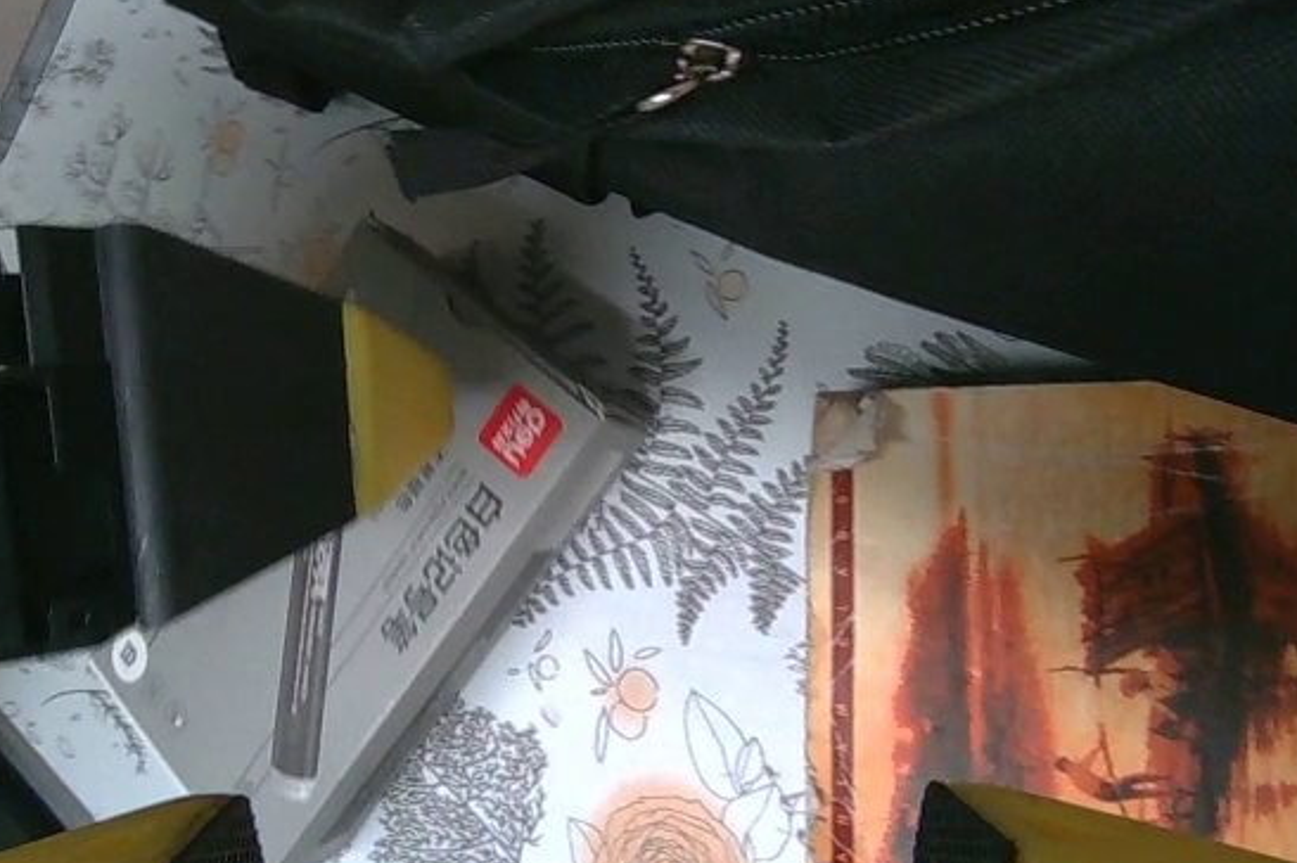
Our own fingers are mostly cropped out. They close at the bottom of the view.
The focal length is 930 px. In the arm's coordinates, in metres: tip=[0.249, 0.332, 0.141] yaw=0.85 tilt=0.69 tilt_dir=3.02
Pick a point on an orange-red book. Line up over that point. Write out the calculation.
Orange-red book: pixel (1068, 624)
Where the gripper would land: (799, 709)
Error right in the image ≈ 0.049 m
Error up in the image ≈ 0.017 m
Image right, in the arm's axes = (cos(yaw), sin(yaw)) = (cos(0.85), sin(0.85)) = (0.660, 0.751)
Image up, in the arm's axes = (-sin(yaw), cos(yaw)) = (-0.751, 0.660)
Move = error right · image right + error up · image up = 0.049 · (0.660, 0.751) + 0.017 · (-0.751, 0.660) = (0.020, 0.048) m
New position = tip + move = (0.249, 0.332) + (0.020, 0.048) = (0.269, 0.380) m
Distance to move = √(0.020² + 0.048²) = 0.052 m
Lined up to begin with (within 0.02 m)? 0.052 ≥ 0.02, so no
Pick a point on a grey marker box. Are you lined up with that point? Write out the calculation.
Grey marker box: pixel (427, 553)
Where the gripper would land: (799, 709)
Error right in the image ≈ -0.079 m
Error up in the image ≈ 0.033 m
Image right, in the arm's axes = (cos(yaw), sin(yaw)) = (cos(0.85), sin(0.85)) = (0.660, 0.751)
Image up, in the arm's axes = (-sin(yaw), cos(yaw)) = (-0.751, 0.660)
Move = error right · image right + error up · image up = -0.079 · (0.660, 0.751) + 0.033 · (-0.751, 0.660) = (-0.077, -0.038) m
New position = tip + move = (0.249, 0.332) + (-0.077, -0.038) = (0.172, 0.294) m
Distance to move = √((-0.077)² + (-0.038)²) = 0.086 m
Lined up (within 0.02 m)? 0.086 ≥ 0.02, so no
